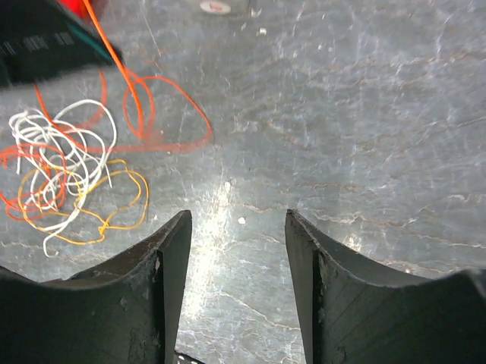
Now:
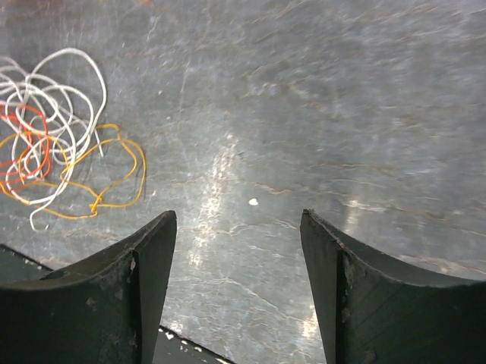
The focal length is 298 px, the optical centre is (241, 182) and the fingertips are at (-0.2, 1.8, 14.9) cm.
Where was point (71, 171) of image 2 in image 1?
[83, 200]
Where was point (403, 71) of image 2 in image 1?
[357, 109]
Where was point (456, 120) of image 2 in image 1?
[401, 144]
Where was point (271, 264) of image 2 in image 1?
[259, 275]
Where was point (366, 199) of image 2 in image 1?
[336, 213]
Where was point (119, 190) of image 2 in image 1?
[124, 216]
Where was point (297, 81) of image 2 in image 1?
[274, 119]
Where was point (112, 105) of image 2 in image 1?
[121, 143]
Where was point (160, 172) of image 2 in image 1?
[161, 198]
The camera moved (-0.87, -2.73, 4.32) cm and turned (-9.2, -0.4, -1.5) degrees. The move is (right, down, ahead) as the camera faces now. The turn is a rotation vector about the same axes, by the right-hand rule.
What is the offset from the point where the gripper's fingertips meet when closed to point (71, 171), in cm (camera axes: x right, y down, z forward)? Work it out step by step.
Same point in image 1: (83, 200)
Lens distortion: small
Without the rotation = (83, 200) rotated by (9.2, 0.4, 1.5) degrees = (85, 148)
Parallax in y = 148 - 171 = -23 px
Pixels from centre = 148 - 182 = -34 px
Depth = (focal length · move down - pixels from centre · move ahead) / parallax = (298 · (-2.73) - (-34) · 4.32) / (-23) = (-813.54 - (-146.88)) / (-23) = -666.66 / (-23) = 29.0 cm
Right of the camera ≈ -16.8 cm
Down from the camera ≈ -1.1 cm
From the fingertips = (right, down, depth) - fingertips = (-16.8, -1.1, 29.0) - (-0.2, 1.8, 14.9) = (-16.6, -2.9, 14.1) cm
Would closing now pinch that exact spot? no
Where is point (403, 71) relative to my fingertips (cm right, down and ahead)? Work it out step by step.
Same point in image 1: (357, 109)
Lens distortion: small
Without the rotation = (357, 109) rotated by (9.2, 0.4, 1.5) degrees = (368, 59)
Parallax in x = 368 - 403 = -35 px
Pixels from centre = 368 - 241 = 127 px
Depth = (focal length · move right - pixels from centre · move ahead) / parallax = (298 · (-0.87) - 127 · 4.32) / (-35) = (-259.26 - 548.64) / (-35) = -807.9 / (-35) = 23.1 cm
Right of the camera ≈ 12.7 cm
Down from the camera ≈ -8.7 cm
From the fingertips = (right, down, depth) - fingertips = (12.7, -8.7, 23.1) - (-0.2, 1.8, 14.9) = (12.9, -10.5, 8.2) cm
Would closing now pinch that exact spot? no
